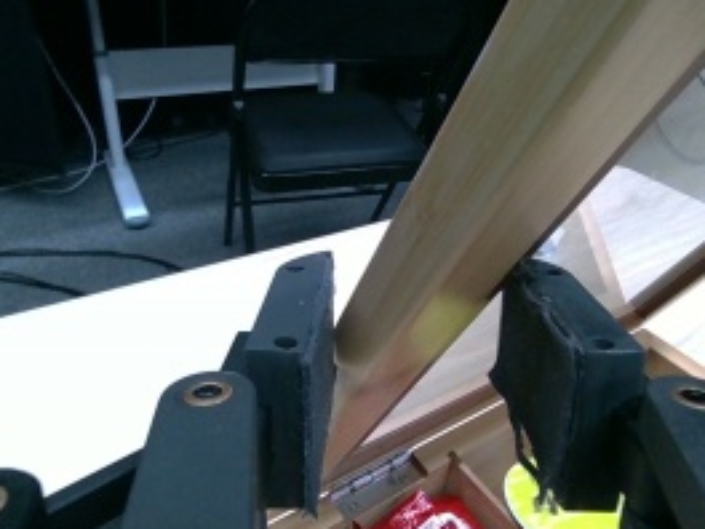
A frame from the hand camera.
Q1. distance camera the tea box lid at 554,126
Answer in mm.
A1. 67 millimeters

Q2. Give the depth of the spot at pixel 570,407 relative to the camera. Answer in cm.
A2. 7.5 centimeters

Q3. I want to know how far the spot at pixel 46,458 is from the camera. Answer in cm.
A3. 30.8 centimeters

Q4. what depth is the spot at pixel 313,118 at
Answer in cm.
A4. 137.4 centimeters

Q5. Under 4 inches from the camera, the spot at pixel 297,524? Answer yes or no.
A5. no

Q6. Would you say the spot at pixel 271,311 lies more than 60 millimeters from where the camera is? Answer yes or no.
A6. yes

